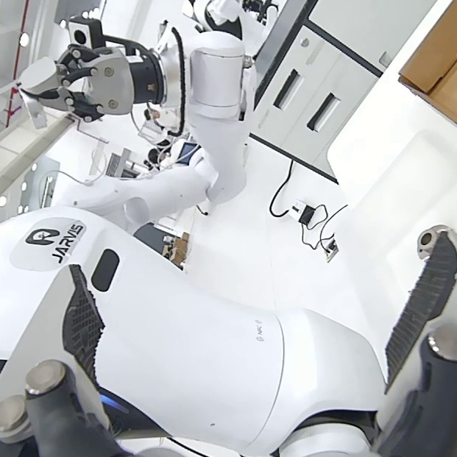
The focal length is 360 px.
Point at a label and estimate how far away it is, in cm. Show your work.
Position in the image: (45, 248)
Edges: (25, 269), (72, 220)
Size in the image = sqrt((72 - 25)^2 + (269 - 220)^2) = 68 px
True size: about 8.1 cm
Depth = focal length * true size / size in the image = 360 * 8.1 / 68 = 42.9 cm
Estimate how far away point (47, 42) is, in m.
5.81
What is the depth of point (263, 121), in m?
1.08
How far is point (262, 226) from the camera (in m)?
3.02
